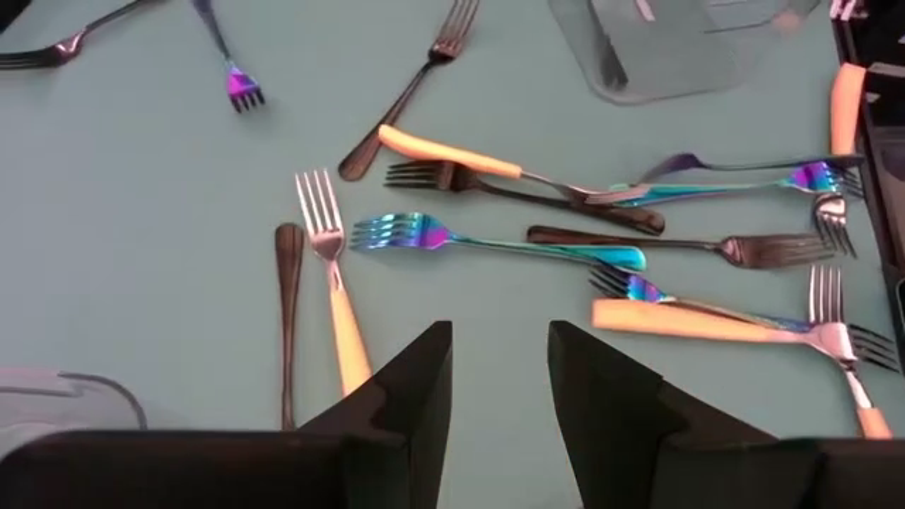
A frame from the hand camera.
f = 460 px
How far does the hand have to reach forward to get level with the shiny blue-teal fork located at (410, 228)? around 193 mm
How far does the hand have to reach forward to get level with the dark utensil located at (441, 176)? around 232 mm
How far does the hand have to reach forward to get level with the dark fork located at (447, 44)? around 340 mm
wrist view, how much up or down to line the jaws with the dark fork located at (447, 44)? up by 95 mm
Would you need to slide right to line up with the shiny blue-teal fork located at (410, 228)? no
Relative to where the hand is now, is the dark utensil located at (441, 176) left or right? left
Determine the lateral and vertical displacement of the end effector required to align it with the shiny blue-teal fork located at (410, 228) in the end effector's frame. left by 41 mm and down by 29 mm
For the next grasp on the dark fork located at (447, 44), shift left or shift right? left
